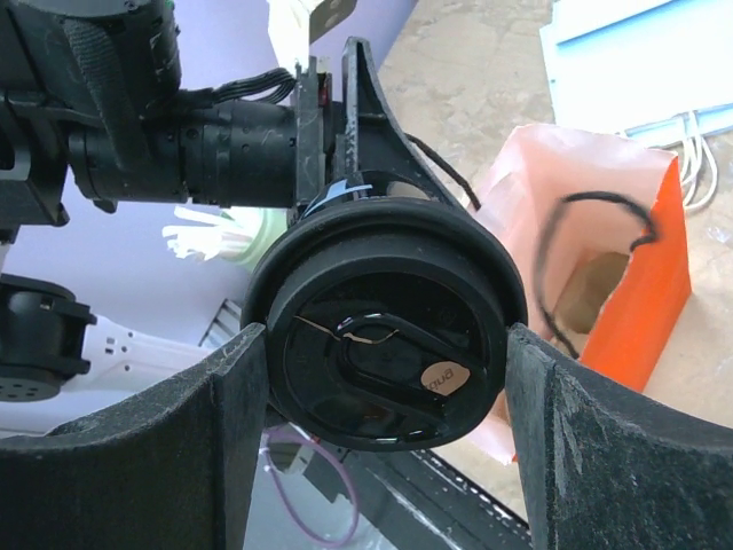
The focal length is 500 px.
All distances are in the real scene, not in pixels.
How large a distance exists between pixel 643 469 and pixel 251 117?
238 mm

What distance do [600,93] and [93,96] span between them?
1.922 ft

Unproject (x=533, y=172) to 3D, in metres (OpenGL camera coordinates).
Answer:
(0.126, 0.077, -0.369)

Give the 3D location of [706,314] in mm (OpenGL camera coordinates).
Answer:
(337, -39, -472)

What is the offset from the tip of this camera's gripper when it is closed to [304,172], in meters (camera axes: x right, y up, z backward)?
(-0.037, 0.068, -0.097)

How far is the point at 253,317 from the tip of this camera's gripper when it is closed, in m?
0.04

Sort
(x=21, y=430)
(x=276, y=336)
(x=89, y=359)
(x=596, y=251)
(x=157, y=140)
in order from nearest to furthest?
(x=276, y=336)
(x=157, y=140)
(x=89, y=359)
(x=596, y=251)
(x=21, y=430)

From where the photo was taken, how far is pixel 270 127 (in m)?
0.26

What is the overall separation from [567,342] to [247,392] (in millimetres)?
462

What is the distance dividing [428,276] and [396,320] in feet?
0.05

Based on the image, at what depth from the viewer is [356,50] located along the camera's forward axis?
243mm

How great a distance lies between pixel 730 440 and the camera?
0.06m

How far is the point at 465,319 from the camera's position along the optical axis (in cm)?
14.2

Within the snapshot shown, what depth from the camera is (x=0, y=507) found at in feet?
0.17

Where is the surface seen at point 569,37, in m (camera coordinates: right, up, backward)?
(0.275, 0.321, -0.658)

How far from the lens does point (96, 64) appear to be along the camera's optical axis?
7.84 inches

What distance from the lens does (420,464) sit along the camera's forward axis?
59.3cm

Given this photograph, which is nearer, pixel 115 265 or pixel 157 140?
pixel 157 140

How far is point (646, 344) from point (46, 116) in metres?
0.46

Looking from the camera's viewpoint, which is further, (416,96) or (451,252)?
(416,96)

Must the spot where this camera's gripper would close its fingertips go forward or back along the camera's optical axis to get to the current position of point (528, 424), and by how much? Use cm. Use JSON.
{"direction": "back", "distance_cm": 2.9}

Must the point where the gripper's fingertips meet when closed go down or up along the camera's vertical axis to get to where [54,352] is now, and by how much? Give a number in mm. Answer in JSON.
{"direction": "down", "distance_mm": 48}

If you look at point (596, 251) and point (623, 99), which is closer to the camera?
point (596, 251)

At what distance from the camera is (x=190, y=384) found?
0.320 feet

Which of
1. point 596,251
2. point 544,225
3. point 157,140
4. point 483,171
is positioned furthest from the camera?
point 483,171

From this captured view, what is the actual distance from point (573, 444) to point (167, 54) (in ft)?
0.70

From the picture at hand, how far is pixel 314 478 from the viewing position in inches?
26.47
